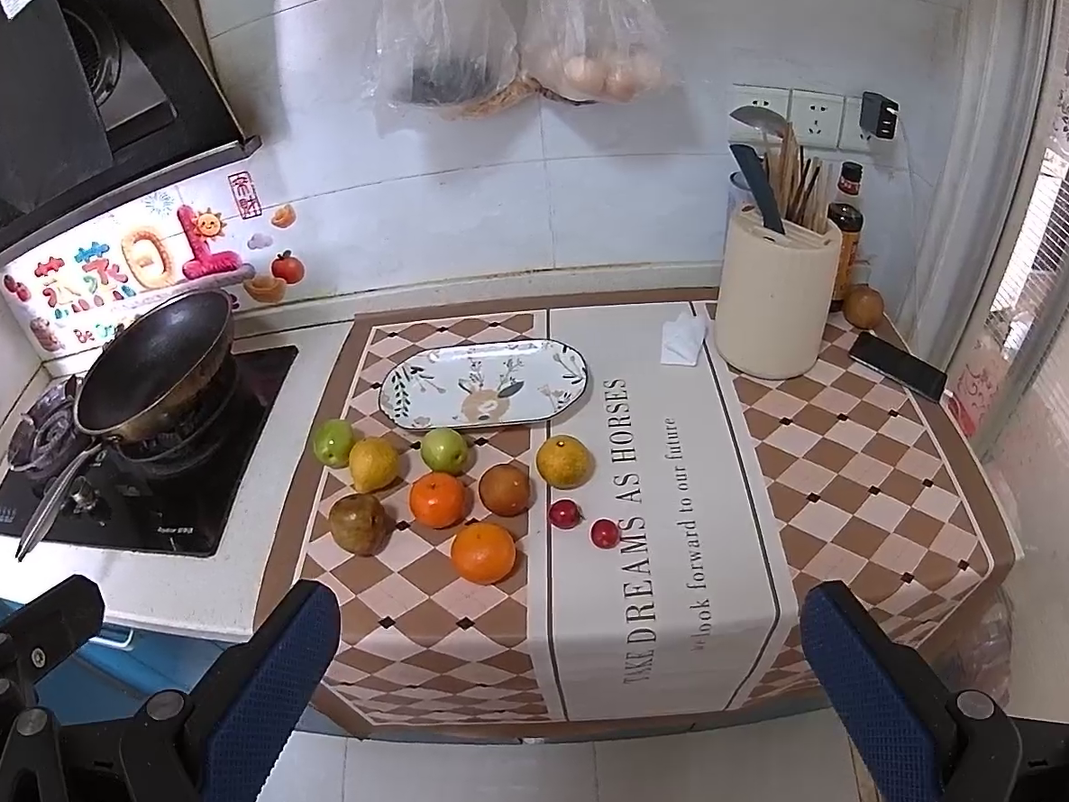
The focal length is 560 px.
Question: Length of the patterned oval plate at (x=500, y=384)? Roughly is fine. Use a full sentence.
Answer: Taking its longest dimension, the patterned oval plate at (x=500, y=384) measures about 0.28 metres.

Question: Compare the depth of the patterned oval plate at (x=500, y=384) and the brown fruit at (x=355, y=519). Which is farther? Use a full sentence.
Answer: Measured from the camera, the farther of the patterned oval plate at (x=500, y=384) and the brown fruit at (x=355, y=519) is the patterned oval plate.

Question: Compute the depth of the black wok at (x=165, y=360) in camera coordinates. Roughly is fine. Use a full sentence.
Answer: The scene depth at the black wok at (x=165, y=360) is 0.73 metres.

